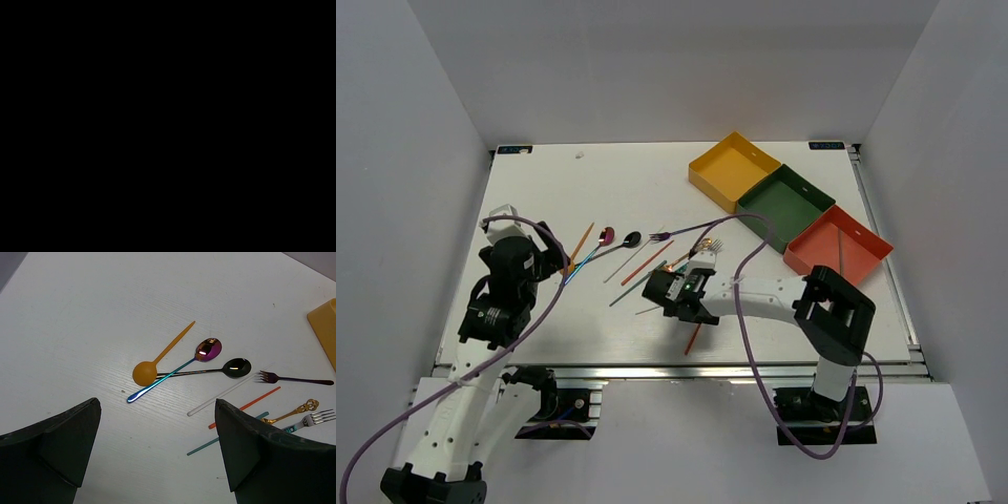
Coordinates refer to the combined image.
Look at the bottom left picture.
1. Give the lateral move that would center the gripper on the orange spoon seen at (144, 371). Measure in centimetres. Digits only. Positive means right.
-3.0
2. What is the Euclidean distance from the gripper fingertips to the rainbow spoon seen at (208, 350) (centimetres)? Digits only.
26.6
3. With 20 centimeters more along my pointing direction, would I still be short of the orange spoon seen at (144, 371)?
No
